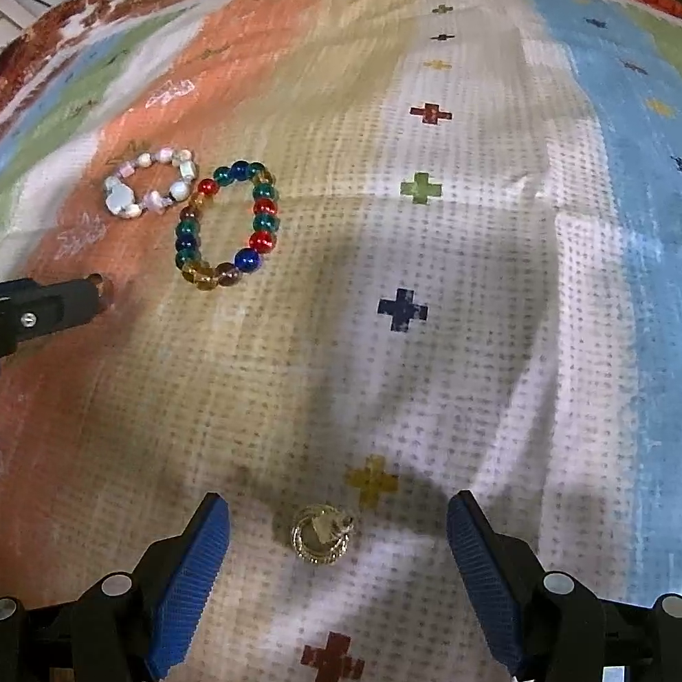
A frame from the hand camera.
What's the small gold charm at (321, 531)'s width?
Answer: 1.8 cm
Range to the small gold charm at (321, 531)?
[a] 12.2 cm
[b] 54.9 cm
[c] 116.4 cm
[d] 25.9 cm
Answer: [a] 12.2 cm
